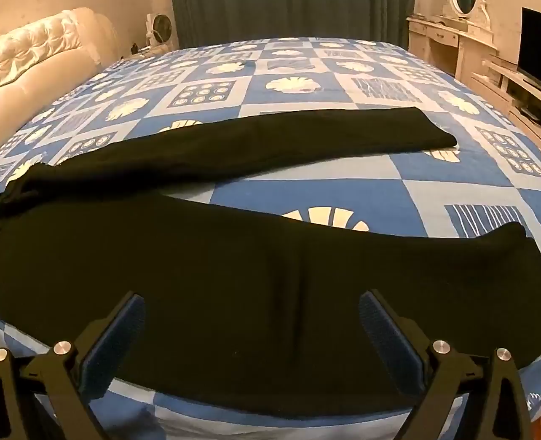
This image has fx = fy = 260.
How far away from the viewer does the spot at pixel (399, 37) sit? 83.6 in
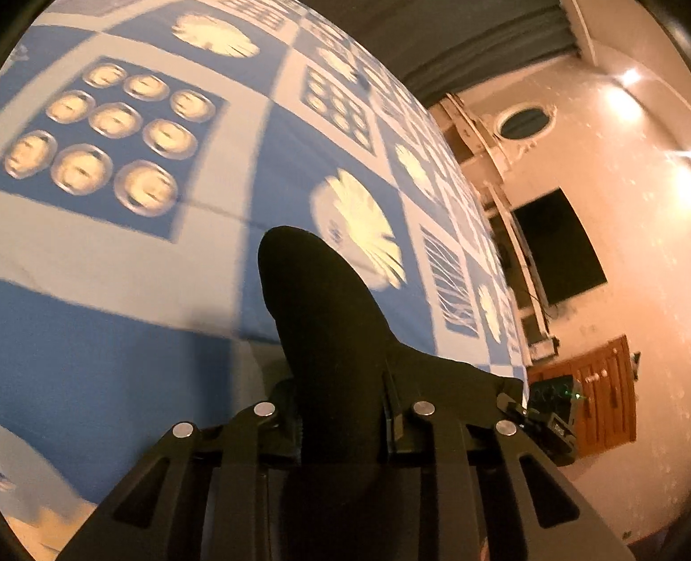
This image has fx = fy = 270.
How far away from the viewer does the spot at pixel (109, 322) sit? 3.2 in
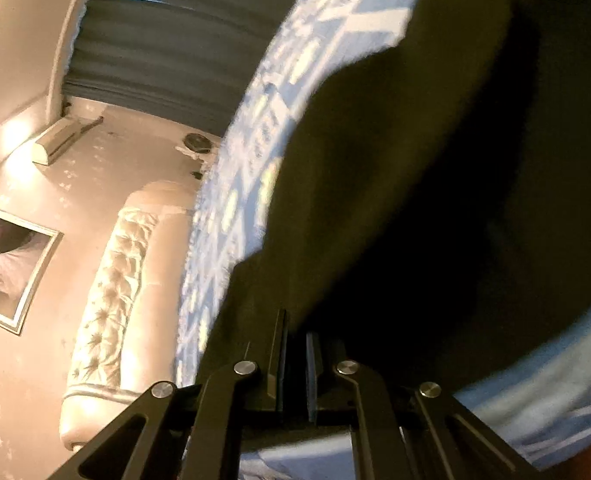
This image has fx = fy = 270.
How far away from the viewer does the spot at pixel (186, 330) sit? 29.5 in
